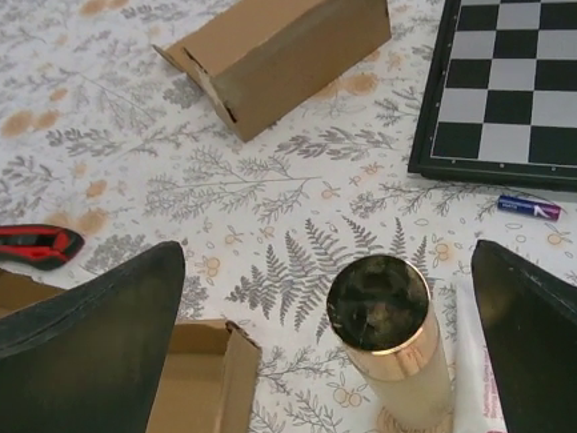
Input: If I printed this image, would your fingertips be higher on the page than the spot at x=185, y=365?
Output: yes
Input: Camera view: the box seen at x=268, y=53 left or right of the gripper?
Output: left
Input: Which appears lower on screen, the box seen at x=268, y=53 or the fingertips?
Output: the fingertips
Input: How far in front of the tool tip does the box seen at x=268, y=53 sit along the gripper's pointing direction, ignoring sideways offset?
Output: 27.8 cm
